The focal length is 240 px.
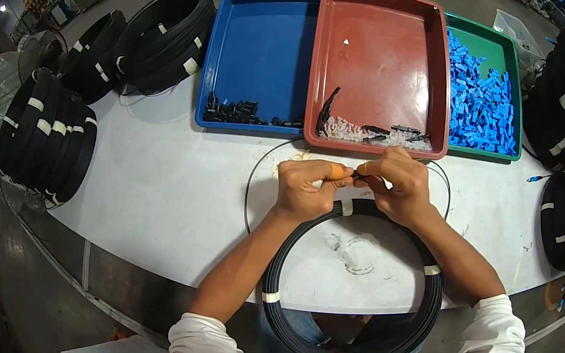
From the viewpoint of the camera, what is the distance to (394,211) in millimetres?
278

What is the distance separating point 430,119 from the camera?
0.391 meters

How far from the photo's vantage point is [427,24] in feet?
1.215

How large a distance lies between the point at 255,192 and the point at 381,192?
21.9 cm

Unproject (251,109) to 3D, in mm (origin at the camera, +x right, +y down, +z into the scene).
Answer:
(-64, -131, 457)

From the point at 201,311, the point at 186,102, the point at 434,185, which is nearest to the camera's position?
the point at 201,311

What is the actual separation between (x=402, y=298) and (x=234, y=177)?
1.201 feet

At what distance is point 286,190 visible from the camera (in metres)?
0.302

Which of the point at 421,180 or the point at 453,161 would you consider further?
the point at 453,161

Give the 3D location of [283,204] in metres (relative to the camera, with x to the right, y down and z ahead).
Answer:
(0.001, 0.038, 0.316)

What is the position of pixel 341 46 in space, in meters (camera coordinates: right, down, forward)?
(0.111, -0.259, 0.414)

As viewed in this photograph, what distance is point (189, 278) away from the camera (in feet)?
1.262

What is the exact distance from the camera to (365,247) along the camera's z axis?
36.6cm

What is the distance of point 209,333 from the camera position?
0.859 feet

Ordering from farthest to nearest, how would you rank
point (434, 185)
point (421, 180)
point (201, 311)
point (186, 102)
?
point (186, 102), point (434, 185), point (201, 311), point (421, 180)

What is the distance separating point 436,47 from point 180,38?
535mm

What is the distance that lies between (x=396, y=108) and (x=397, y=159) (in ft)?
0.614

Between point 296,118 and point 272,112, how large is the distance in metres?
0.048

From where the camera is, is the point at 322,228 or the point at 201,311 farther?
the point at 322,228

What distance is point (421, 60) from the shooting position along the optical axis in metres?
0.391

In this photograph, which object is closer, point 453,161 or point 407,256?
point 407,256

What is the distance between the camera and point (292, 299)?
0.354 metres

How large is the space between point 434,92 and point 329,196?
0.309m
